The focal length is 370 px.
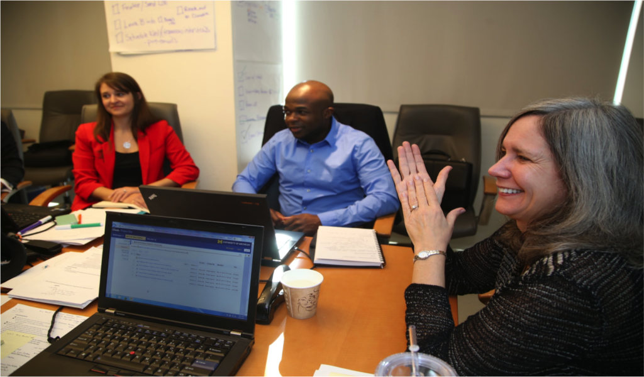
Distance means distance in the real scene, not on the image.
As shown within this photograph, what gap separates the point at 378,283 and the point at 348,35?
234 centimetres

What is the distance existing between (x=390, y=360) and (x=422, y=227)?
0.42 metres

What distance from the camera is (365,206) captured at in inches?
69.0

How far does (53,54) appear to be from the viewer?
374cm

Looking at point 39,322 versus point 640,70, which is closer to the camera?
point 39,322

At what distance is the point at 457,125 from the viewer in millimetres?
2436

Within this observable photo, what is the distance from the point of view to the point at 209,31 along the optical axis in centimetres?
223

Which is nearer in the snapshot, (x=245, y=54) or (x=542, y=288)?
(x=542, y=288)

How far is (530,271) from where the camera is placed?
2.35 feet

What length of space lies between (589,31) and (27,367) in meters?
3.22

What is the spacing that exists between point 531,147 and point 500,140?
0.18 m

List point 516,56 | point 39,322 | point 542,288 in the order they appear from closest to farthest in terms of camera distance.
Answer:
1. point 542,288
2. point 39,322
3. point 516,56

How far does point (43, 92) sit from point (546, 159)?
4.68 m

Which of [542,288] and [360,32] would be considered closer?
[542,288]

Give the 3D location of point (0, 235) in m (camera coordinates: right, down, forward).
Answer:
(-0.90, 0.13, 1.04)

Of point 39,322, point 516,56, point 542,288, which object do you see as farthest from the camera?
point 516,56

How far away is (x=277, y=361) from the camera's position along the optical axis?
2.39ft

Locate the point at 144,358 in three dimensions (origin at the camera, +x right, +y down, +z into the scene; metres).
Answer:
(-0.33, 0.32, 0.69)

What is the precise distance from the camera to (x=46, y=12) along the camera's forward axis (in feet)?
11.9

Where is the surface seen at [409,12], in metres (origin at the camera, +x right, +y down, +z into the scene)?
(0.64, -1.29, 2.71)

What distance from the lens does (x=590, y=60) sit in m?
2.49

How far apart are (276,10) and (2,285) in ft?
7.99

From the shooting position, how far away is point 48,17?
3.65m
